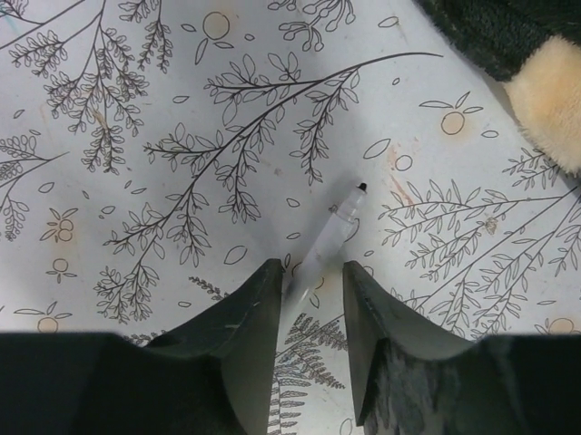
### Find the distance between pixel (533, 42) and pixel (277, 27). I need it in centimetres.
Approx. 8.4 centimetres

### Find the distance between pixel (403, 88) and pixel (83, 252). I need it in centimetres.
Approx. 13.5 centimetres

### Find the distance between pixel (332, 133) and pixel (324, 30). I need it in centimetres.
Approx. 3.5 centimetres

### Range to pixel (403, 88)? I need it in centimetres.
Approx. 13.7 centimetres

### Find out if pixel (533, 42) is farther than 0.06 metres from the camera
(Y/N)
Y

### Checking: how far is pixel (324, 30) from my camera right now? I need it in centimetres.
Approx. 13.4 centimetres

